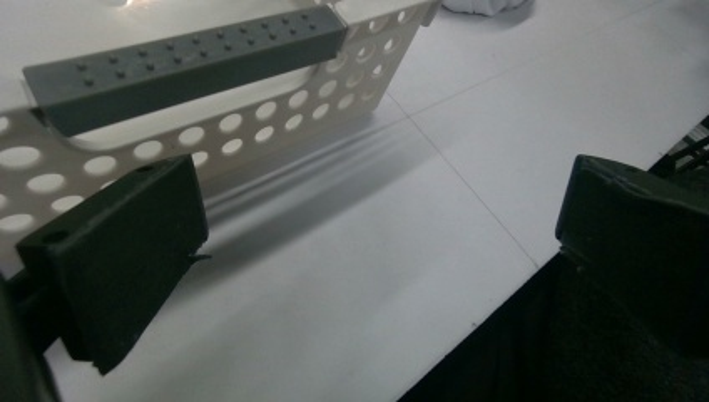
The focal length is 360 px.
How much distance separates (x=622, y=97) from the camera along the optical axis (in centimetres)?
27.2

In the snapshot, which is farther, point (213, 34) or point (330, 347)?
point (330, 347)

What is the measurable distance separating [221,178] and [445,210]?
0.361 feet

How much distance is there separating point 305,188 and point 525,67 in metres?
0.194

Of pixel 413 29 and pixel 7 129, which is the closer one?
pixel 7 129

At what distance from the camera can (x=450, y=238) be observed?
0.178 meters

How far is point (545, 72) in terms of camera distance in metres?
0.264

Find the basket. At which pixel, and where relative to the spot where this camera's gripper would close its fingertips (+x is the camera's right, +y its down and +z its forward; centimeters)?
(251, 108), offset (-4.2, -2.9, 2.4)

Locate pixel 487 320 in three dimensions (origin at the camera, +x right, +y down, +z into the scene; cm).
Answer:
(5.9, 5.3, 16.2)

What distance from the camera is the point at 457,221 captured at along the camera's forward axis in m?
0.184

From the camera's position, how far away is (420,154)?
0.655 feet

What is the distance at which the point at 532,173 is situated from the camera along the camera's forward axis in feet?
0.699

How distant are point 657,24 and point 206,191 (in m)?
0.430

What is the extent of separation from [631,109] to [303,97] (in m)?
0.258

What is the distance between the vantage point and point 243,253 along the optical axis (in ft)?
0.496

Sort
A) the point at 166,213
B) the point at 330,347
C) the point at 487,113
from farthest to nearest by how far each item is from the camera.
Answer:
1. the point at 487,113
2. the point at 330,347
3. the point at 166,213

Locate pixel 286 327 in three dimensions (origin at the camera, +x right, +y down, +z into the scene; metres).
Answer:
(-0.026, 0.049, 0.141)

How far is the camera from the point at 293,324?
143 millimetres
